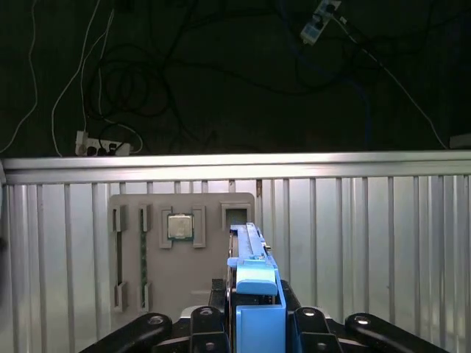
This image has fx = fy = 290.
1. Is the processor chip small enough across to fit a 1 cm opening?
No.
